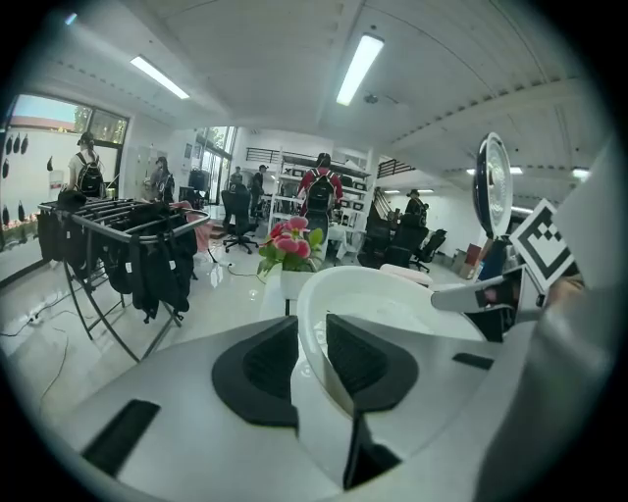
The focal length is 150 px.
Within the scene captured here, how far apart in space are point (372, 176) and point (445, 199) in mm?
3252

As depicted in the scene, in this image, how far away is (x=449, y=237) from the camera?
391.3 centimetres

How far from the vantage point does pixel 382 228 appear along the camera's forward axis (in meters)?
2.394

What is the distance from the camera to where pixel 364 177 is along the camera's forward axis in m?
3.116

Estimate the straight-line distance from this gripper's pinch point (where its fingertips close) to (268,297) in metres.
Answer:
0.190

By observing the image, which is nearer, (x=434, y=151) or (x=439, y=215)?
(x=434, y=151)

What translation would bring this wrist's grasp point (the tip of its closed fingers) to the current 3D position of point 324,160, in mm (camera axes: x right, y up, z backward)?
(144, 1128, -1592)

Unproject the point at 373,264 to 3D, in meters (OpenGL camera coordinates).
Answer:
(0.735, -0.222, -1.696)

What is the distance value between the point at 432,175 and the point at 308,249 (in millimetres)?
5105

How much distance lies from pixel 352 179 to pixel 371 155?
953mm

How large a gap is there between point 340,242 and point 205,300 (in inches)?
81.69

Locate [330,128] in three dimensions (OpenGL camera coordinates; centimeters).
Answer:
(41.4, 269.8, -287.5)

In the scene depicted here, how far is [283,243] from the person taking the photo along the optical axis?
0.229 meters

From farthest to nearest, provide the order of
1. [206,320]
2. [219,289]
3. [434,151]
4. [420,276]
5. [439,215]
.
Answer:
[439,215] > [434,151] > [219,289] > [206,320] > [420,276]

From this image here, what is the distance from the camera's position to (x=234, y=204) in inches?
81.16

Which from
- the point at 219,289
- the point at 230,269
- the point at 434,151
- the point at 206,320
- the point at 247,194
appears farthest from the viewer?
the point at 434,151

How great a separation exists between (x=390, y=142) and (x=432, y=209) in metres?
3.165

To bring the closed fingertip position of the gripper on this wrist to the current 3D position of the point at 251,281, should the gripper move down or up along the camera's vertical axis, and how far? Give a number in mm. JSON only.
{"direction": "down", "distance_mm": 379}

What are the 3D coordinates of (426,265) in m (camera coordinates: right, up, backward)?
(3.212, -0.549, -3.548)

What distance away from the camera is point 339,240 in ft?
8.144

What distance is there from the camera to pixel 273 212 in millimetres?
2952

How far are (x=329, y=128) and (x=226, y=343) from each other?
3.954 metres

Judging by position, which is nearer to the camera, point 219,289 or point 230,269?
point 219,289

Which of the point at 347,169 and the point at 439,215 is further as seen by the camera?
the point at 439,215

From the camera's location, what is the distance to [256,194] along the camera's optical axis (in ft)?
12.016

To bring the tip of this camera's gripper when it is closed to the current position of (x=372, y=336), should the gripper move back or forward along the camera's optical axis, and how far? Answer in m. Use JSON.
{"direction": "back", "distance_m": 0.039}

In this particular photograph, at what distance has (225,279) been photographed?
1560 mm
